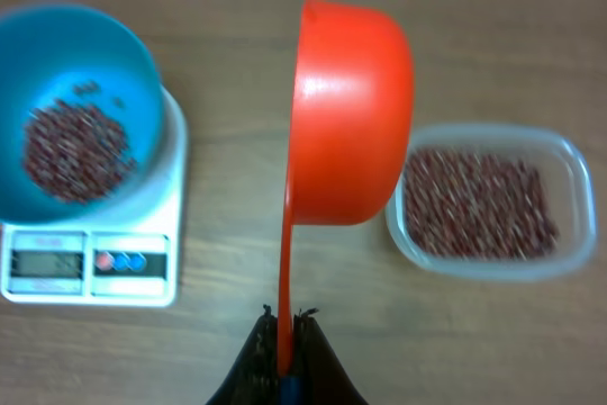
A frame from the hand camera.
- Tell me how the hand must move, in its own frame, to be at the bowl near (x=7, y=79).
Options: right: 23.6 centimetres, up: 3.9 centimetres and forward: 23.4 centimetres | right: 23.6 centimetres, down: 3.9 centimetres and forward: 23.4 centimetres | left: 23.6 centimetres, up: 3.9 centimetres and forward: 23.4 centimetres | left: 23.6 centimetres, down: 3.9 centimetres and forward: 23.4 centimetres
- left: 23.6 centimetres, up: 3.9 centimetres and forward: 23.4 centimetres
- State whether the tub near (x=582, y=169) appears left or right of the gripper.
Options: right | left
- right
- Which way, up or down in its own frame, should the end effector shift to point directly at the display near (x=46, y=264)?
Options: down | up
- down
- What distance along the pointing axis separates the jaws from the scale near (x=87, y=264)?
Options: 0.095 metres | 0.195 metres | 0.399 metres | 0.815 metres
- 0.195 metres
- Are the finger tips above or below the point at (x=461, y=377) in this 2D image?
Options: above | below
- above
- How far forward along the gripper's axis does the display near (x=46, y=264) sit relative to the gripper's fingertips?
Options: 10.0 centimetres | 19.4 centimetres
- 19.4 centimetres
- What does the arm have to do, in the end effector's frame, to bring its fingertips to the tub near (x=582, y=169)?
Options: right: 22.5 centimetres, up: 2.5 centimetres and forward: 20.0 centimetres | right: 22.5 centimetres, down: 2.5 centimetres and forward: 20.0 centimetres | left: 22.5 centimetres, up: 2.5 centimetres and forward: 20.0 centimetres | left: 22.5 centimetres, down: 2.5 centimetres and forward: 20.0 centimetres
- right: 22.5 centimetres, down: 2.5 centimetres and forward: 20.0 centimetres
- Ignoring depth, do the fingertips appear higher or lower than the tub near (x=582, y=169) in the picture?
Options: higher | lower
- lower
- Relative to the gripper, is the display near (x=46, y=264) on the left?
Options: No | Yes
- Yes
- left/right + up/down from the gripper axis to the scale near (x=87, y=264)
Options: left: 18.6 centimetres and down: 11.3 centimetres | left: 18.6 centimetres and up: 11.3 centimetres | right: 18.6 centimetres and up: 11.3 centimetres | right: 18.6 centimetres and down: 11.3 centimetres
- left: 18.6 centimetres and down: 11.3 centimetres
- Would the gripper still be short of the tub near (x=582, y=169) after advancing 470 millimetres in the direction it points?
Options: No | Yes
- No
